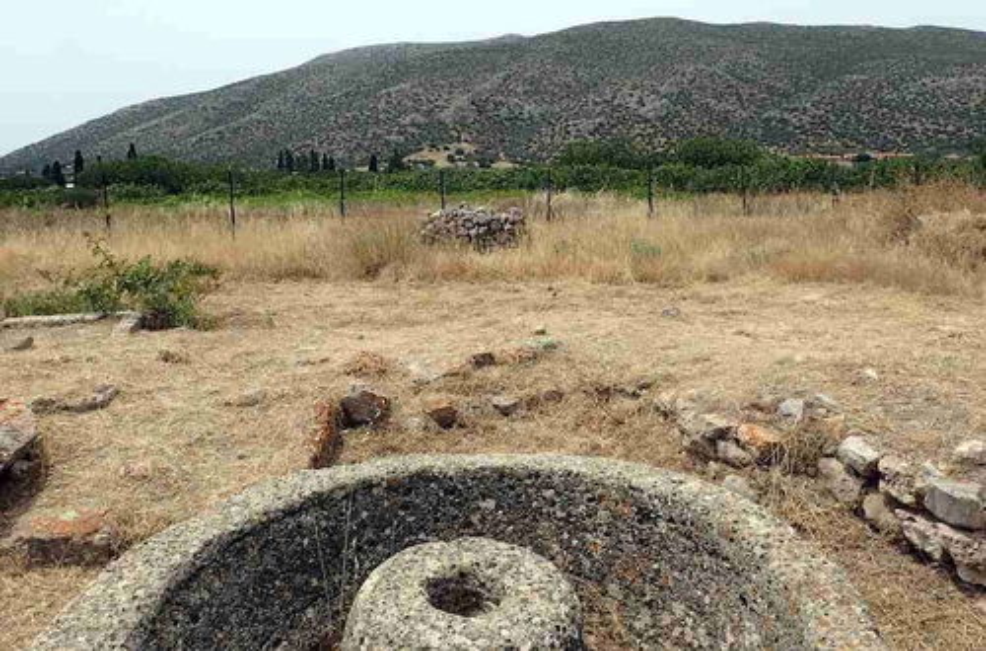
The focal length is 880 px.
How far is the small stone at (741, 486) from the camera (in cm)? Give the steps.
Endpoints: (722, 480), (759, 497)
True size ≈ 23.0 cm
Apparent size = sqrt((759 - 722)^2 + (497 - 480)^2) = 41 px
Depth = focal length * true size / apparent size = 880 * 23.0 / 41 = 493.7 cm
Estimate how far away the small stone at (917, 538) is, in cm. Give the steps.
Endpoints: (894, 514), (944, 545)
True size ≈ 28.9 cm
Apparent size = sqrt((944 - 894)^2 + (545 - 514)^2) = 59 px
Depth = focal length * true size / apparent size = 880 * 28.9 / 59 = 431.1 cm
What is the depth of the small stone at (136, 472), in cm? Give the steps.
Endpoints: (120, 470), (153, 470)
True size ≈ 18.5 cm
Apparent size = 153 - 120 = 33 px
Depth = focal length * true size / apparent size = 880 * 18.5 / 33 = 493.3 cm
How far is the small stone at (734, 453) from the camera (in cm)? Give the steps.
Endpoints: (717, 440), (747, 466)
True size ≈ 23.4 cm
Apparent size = sqrt((747 - 717)^2 + (466 - 440)^2) = 40 px
Depth = focal length * true size / apparent size = 880 * 23.4 / 40 = 514.8 cm
